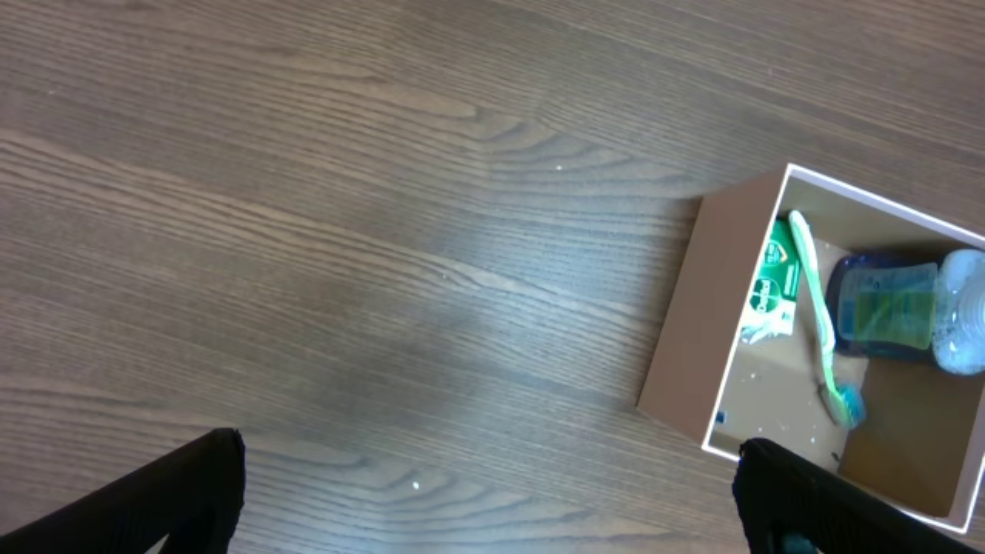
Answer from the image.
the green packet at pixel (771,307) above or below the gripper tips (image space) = above
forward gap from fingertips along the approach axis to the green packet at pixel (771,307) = 26.3 cm
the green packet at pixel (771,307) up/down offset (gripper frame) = 11.6 cm down
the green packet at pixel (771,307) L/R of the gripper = right
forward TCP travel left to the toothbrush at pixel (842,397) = 24.7 cm
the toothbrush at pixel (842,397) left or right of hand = right
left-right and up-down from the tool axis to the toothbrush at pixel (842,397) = 28.2 cm right; 19.1 cm down
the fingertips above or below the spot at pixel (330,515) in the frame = above
